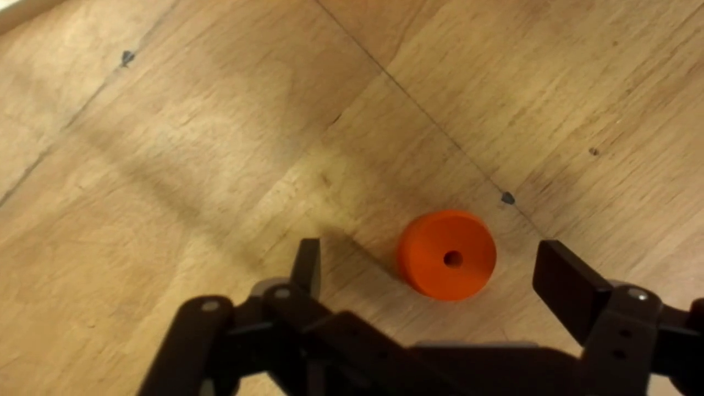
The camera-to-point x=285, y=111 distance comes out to 16 cm.
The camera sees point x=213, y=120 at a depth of 16 cm.
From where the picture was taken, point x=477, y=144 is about 17 cm away.
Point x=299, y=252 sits 14 cm from the camera.
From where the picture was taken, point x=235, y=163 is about 17 cm away.
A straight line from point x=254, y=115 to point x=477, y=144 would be 9 cm long.
